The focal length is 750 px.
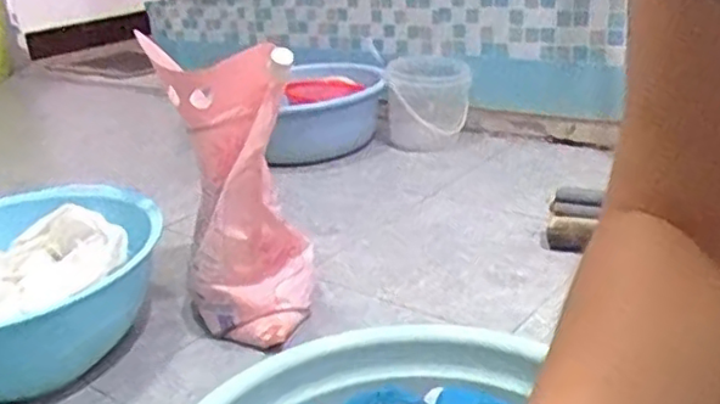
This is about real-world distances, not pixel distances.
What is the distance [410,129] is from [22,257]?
2.519 ft

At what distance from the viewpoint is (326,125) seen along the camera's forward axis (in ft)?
4.477

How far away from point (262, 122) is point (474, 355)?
337 mm

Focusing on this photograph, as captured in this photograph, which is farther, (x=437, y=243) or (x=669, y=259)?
(x=437, y=243)

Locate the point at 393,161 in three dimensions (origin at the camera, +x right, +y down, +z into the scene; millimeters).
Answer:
(62, -76, 1405)

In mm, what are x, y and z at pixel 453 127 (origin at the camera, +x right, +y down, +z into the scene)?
(175, -140, 1417)

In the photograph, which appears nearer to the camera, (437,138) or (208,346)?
(208,346)

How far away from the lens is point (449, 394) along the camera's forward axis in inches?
23.02

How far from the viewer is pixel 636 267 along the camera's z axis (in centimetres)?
28.6

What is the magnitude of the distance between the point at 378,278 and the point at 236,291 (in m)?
0.208

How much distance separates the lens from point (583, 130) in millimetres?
1366

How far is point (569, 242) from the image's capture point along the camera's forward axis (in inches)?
37.88

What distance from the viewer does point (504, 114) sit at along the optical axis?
4.640 ft

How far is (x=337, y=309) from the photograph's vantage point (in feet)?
2.951

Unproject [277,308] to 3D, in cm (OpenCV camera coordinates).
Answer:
(-9.3, 12.0, 85.1)

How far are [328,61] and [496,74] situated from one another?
363mm

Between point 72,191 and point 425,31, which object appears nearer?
point 72,191

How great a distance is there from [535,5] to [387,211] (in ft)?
1.497

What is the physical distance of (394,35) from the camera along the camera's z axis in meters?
1.513

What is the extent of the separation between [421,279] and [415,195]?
12.17 inches

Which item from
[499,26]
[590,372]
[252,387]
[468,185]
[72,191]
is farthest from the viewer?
[499,26]

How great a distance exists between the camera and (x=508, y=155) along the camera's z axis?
135.3 centimetres

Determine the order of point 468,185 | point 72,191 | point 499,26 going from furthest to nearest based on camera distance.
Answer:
point 499,26 > point 468,185 > point 72,191
